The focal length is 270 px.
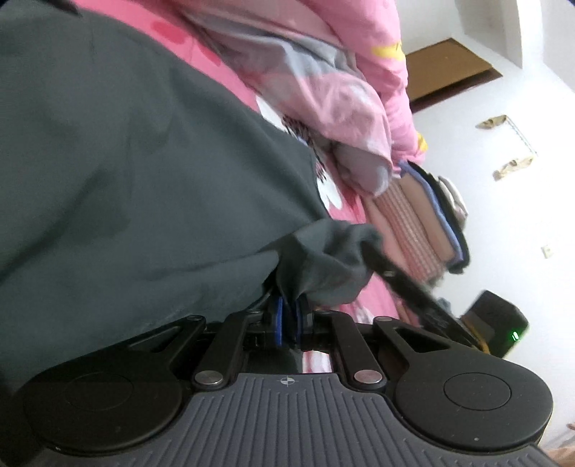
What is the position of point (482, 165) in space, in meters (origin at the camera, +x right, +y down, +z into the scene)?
(1.298, -0.478, 1.413)

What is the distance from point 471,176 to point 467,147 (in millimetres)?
250

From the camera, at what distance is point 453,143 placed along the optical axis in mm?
1581

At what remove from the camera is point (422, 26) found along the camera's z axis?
1.774 m

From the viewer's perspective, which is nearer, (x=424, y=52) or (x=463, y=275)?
(x=463, y=275)

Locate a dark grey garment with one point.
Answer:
[125,172]

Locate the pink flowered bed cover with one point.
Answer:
(344, 208)

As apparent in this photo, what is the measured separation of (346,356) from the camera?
0.229 ft

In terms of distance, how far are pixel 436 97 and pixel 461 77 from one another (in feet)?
1.100

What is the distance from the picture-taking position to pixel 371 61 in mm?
385

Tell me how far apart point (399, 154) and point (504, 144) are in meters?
1.384

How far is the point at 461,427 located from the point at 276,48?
389 millimetres

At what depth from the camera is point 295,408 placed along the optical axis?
2.01 inches

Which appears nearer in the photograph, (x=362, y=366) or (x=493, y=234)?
(x=362, y=366)

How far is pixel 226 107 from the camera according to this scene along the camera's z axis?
0.566 ft

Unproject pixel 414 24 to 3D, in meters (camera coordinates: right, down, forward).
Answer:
(1.217, -2.055, 1.771)

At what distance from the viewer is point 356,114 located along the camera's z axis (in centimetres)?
41.1

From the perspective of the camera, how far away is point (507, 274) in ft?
3.794
